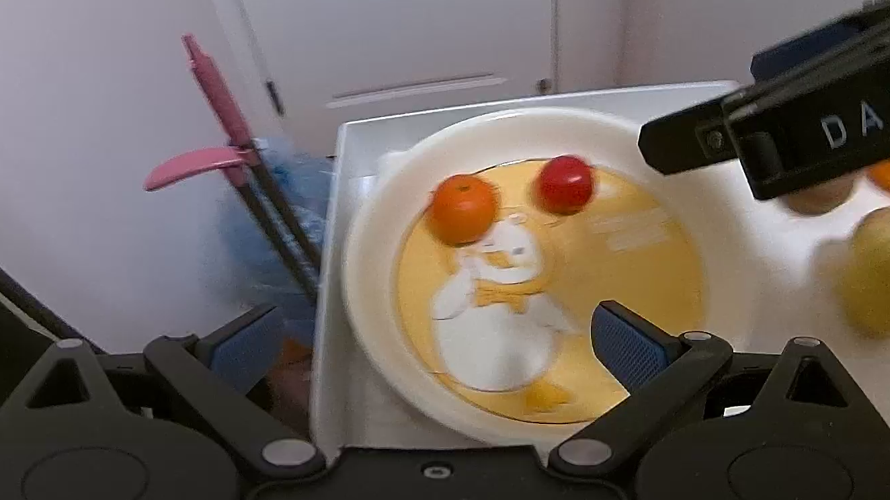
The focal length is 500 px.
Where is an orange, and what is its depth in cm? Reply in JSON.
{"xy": [464, 205], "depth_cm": 24.8}
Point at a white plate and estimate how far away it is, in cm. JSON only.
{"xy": [532, 133], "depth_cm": 29.2}
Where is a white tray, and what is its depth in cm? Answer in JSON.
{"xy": [345, 415], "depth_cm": 19.6}
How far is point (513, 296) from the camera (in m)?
0.24
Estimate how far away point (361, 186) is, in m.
0.28
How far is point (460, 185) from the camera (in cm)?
25.1
